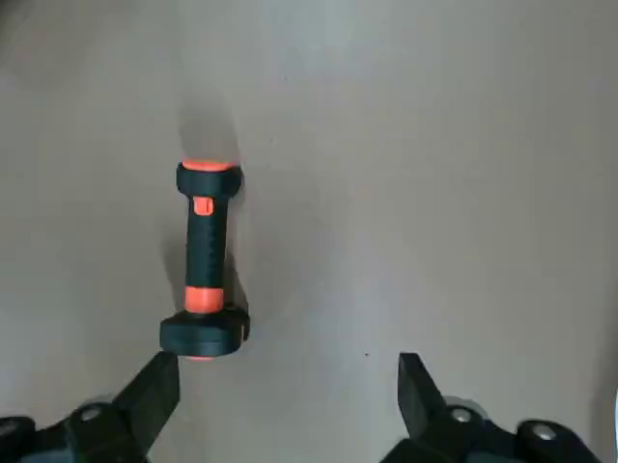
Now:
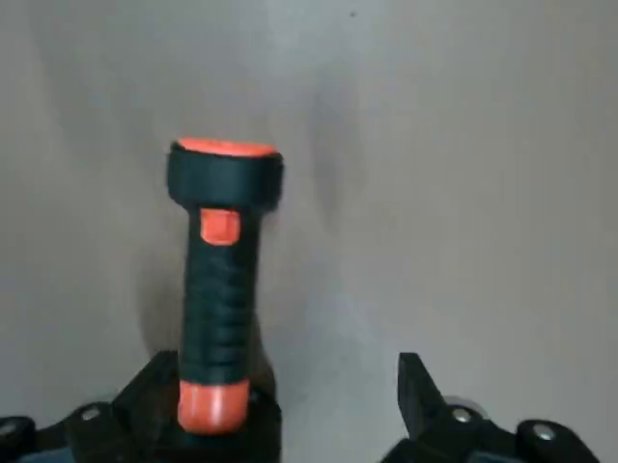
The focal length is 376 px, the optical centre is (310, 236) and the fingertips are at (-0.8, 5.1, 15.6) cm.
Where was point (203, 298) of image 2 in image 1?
[197, 243]
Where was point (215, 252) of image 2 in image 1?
[202, 219]
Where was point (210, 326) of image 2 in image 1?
[201, 257]
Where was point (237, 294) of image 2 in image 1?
[214, 240]
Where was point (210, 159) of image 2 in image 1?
[197, 172]
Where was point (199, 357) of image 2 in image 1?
[195, 273]
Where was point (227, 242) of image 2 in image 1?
[207, 213]
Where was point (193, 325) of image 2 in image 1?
[192, 257]
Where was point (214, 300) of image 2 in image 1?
[203, 244]
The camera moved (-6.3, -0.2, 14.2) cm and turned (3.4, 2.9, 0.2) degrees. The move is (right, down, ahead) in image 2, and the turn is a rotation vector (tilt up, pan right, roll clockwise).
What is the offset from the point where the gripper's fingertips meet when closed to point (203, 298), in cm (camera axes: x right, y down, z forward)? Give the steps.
In image 1: (197, 243)
Lens distortion: small
Without the rotation = (197, 243) rotated by (-3.4, -2.9, -0.2) degrees = (176, 266)
Shift in y = 266 - 298 = -32 px
Pixels from centre = 266 - 236 = 30 px
Depth = (focal length * move down - pixels from centre * move ahead) / shift = (376 * (-0.2) - 30 * 14.2) / (-32) = (-75.2 - 426) / (-32) = -501.2 / (-32) = 15.7 cm
Right of the camera = (x - centre x) * depth / focal length = (203 - 310) * 15.7 / 376 = -4.5 cm
Down from the camera = (y - centre y) * depth / focal length = (298 - 236) * 15.7 / 376 = 2.6 cm
From the fingertips = (right, down, depth) - fingertips = (-4.5, 2.6, 15.7) - (-0.8, 5.1, 15.6) = (-3.7, -2.5, 0.1) cm
Is that point where the fingertips would close? no
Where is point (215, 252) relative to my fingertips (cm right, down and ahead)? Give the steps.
In image 1: (202, 219)
Lens distortion: small
Without the rotation = (202, 219) rotated by (-3.4, -2.9, -0.2) degrees = (181, 242)
Shift in x = 181 - 215 = -34 px
Pixels from centre = 181 - 310 = -129 px
Depth = (focal length * move right - pixels from centre * move ahead) / shift = (376 * (-6.3) - (-129) * 14.2) / (-34) = (-2368.8 - (-1831.8)) / (-34) = -537 / (-34) = 15.8 cm
Right of the camera = (x - centre x) * depth / focal length = (215 - 310) * 15.8 / 376 = -4.0 cm
Down from the camera = (y - centre y) * depth / focal length = (252 - 236) * 15.8 / 376 = 0.7 cm
From the fingertips = (right, down, depth) - fingertips = (-4.0, 0.7, 15.8) - (-0.8, 5.1, 15.6) = (-3.2, -4.4, 0.2) cm
Is that point where the fingertips would close? no
